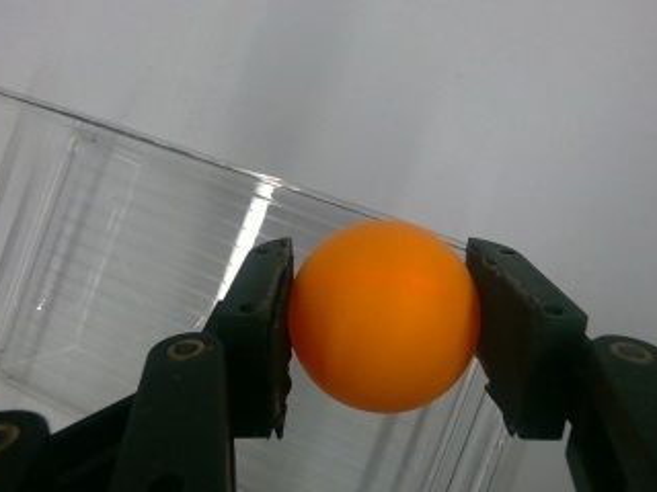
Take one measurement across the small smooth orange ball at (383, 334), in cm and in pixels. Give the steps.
True size: about 3.4 cm
Edge pixels: (383, 222), (383, 411)
Size in pixels = 411 - 222 = 189 px
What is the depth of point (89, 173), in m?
0.257
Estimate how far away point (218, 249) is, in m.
0.243
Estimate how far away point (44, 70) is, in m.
0.265
